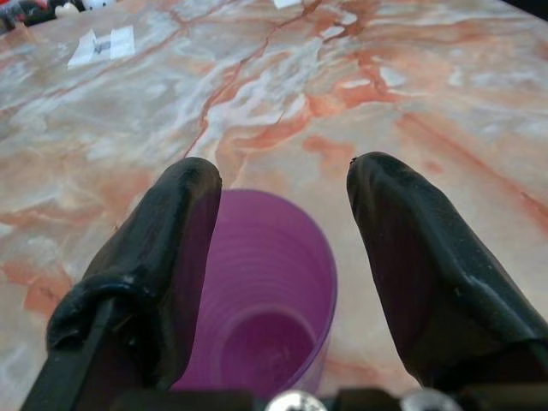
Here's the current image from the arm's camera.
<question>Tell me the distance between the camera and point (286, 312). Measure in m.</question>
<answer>0.168 m</answer>
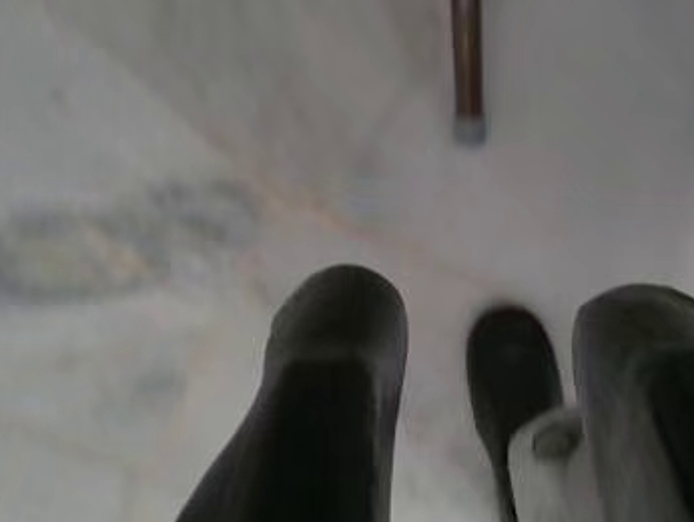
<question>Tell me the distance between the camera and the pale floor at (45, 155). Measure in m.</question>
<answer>0.688 m</answer>
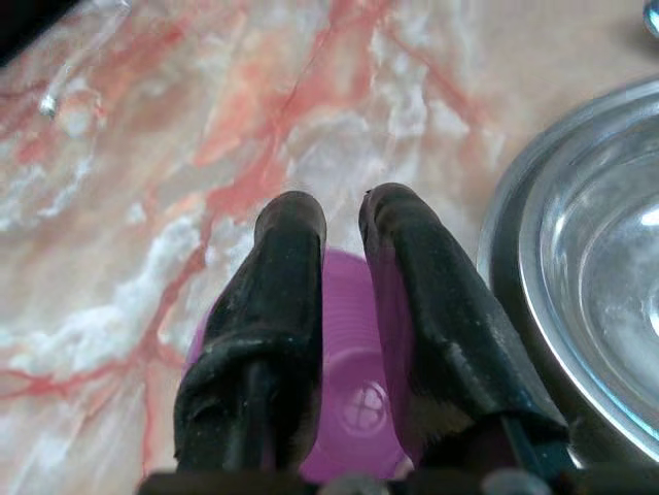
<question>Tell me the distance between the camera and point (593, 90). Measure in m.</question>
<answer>0.229 m</answer>
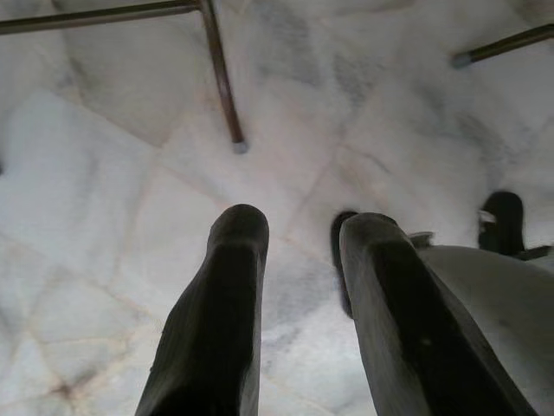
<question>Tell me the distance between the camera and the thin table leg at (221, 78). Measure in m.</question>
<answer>0.533 m</answer>
